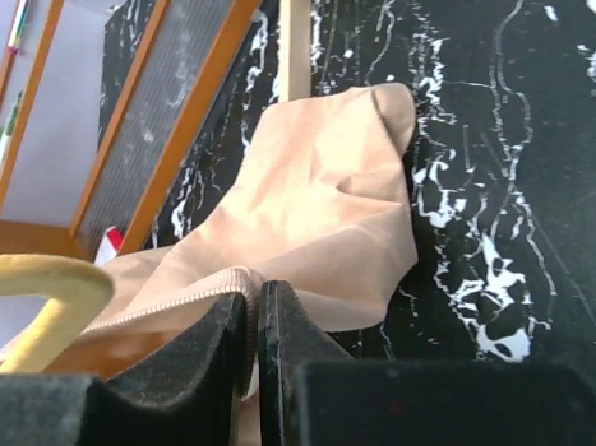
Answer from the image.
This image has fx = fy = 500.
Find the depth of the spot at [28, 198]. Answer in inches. 27.7
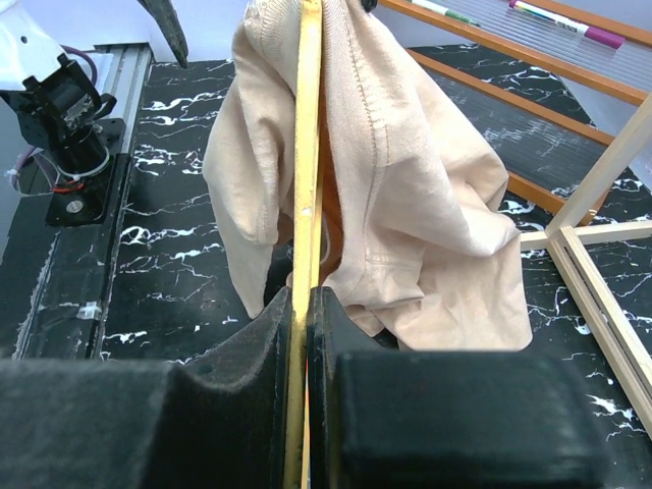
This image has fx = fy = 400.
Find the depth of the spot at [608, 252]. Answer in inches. 19.2
